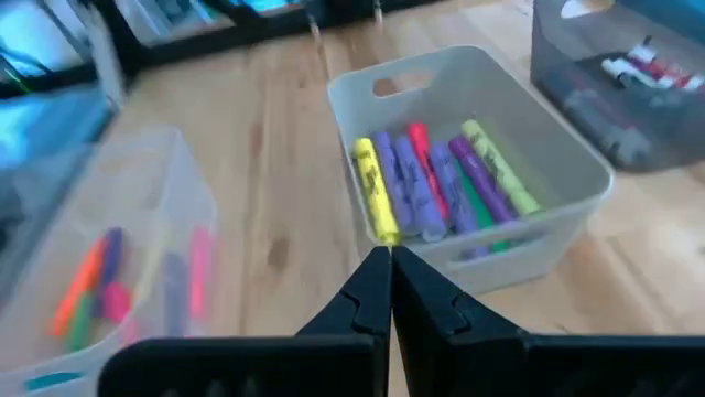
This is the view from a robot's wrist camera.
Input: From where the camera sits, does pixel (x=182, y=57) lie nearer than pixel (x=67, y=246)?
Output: no
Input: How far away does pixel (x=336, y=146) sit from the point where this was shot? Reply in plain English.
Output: 38 cm, roughly.
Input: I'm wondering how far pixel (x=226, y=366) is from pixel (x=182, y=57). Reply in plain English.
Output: That's roughly 70 cm.
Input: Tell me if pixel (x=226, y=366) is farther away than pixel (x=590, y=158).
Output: no
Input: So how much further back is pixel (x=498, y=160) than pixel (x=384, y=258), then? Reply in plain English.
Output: Just about 20 cm.
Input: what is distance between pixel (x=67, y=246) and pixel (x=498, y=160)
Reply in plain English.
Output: I get 41 cm.
